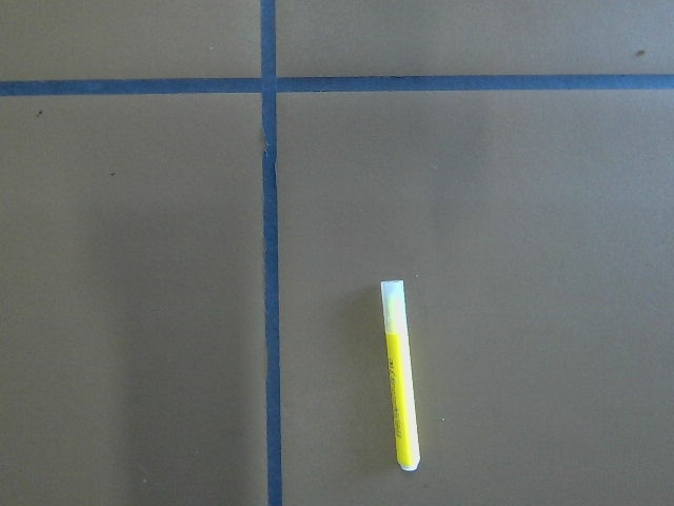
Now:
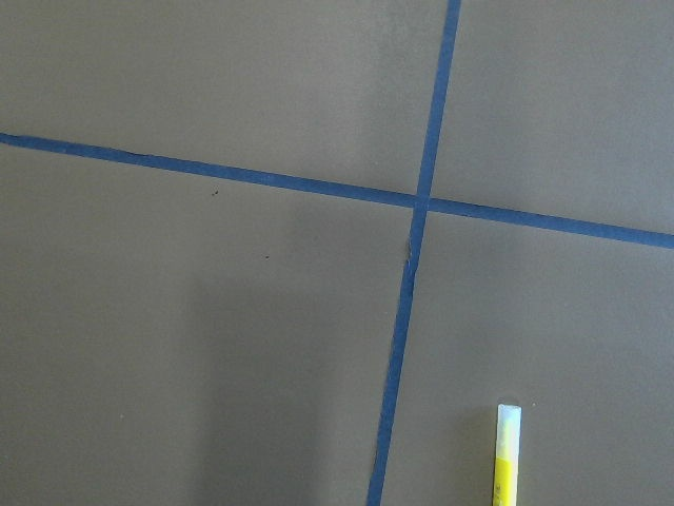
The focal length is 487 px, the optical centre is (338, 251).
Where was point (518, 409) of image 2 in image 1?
[400, 282]
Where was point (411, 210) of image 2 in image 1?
[259, 95]
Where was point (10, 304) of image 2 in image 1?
out of view
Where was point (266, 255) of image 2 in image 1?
[112, 172]
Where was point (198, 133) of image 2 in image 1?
[5, 47]
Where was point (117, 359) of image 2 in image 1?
out of view
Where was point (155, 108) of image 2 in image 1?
out of view
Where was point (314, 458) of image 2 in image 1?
[206, 370]
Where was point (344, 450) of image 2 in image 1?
[235, 357]
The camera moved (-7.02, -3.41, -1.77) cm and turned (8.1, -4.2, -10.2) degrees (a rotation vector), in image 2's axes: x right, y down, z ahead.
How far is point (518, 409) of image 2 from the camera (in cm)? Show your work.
In image 1: (400, 282)
Lens distortion: small
With the camera's turn undone = (400, 282) rotated by (-8.1, 4.2, 10.2) degrees = (425, 367)
Parallax in x = 425 - 518 = -93 px
Pixels from centre = 425 - 338 = 87 px
Depth = (focal length * move right - pixels from centre * move ahead) / parallax = (487 * (-7.02) - 87 * (-1.77)) / (-93) = (-3418.74 - (-153.99)) / (-93) = -3264.75 / (-93) = 35.1 cm
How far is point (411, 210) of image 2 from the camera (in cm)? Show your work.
In image 1: (259, 95)
Lens distortion: small
With the camera's turn undone = (259, 95) rotated by (-8.1, 4.2, 10.2) degrees = (319, 161)
Parallax in x = 319 - 411 = -92 px
Pixels from centre = 319 - 338 = -19 px
Depth = (focal length * move right - pixels from centre * move ahead) / parallax = (487 * (-7.02) - (-19) * (-1.77)) / (-92) = (-3418.74 - 33.63) / (-92) = -3452.37 / (-92) = 37.5 cm
